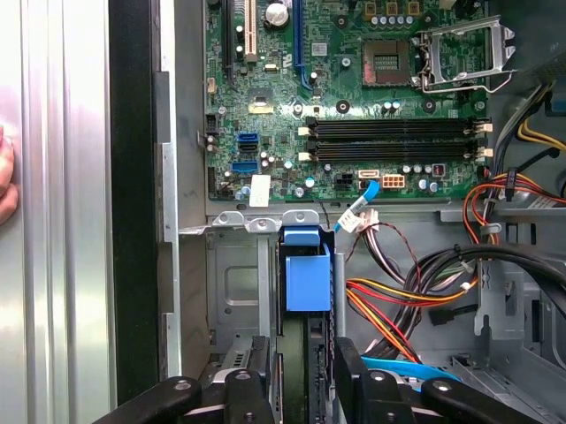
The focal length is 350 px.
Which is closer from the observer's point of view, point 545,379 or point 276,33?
point 545,379

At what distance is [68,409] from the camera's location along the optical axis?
330 mm

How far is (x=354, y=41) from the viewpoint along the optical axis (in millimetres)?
304

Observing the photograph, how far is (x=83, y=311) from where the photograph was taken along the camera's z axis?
0.329 meters

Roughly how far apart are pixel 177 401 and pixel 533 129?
0.356 metres

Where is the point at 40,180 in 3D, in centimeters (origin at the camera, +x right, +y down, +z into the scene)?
(-23.2, -3.5, 33.0)

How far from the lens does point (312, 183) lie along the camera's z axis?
0.301 metres

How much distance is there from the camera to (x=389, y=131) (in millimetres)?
298

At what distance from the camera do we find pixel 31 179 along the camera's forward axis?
0.330 metres

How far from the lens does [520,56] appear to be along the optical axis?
270 mm

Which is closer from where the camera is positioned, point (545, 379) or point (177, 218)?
point (177, 218)

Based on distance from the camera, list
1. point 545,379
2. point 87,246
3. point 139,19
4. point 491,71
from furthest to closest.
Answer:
point 87,246, point 491,71, point 545,379, point 139,19

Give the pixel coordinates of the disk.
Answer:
(307, 278)

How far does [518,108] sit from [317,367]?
27.9cm

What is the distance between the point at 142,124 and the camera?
0.150 m

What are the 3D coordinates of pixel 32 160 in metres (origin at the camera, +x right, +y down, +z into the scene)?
(-0.239, -0.054, 0.330)

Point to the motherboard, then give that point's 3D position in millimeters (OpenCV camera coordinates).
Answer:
[354, 88], at (62, -112, 303)

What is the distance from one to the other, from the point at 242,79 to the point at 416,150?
0.163 metres

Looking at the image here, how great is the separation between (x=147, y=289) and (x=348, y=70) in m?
0.250
